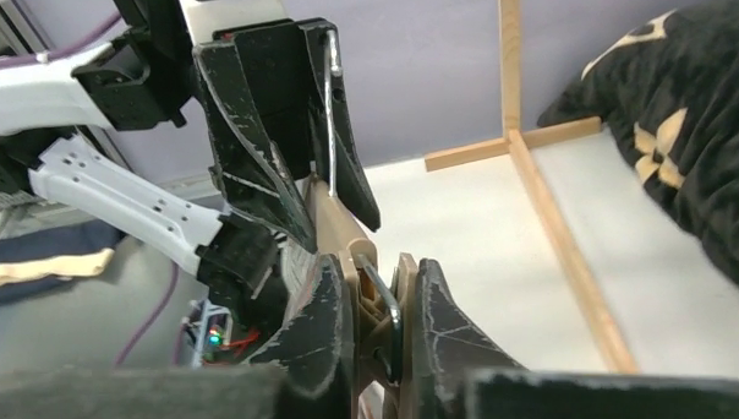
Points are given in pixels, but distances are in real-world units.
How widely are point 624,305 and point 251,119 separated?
1.596 feet

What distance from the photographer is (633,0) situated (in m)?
0.743

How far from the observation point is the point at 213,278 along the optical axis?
0.575 metres

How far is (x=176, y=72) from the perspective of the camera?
0.399 metres

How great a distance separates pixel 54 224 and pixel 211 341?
1.427 ft

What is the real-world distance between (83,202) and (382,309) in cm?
53.5

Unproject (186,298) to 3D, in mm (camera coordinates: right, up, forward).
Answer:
(-249, -121, 734)

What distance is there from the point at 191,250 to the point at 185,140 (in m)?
0.364

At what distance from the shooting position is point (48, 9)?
716 mm

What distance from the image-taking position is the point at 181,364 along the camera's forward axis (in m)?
0.657

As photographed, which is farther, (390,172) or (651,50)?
(390,172)

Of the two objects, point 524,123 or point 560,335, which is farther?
point 524,123

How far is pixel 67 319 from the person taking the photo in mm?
752

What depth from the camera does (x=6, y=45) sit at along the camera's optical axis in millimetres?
723

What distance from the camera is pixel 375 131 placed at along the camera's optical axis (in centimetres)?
87.4

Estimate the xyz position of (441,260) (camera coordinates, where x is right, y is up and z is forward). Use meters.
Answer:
(0.094, -0.066, 0.686)

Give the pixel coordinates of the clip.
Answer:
(378, 313)

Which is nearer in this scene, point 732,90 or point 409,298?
point 409,298
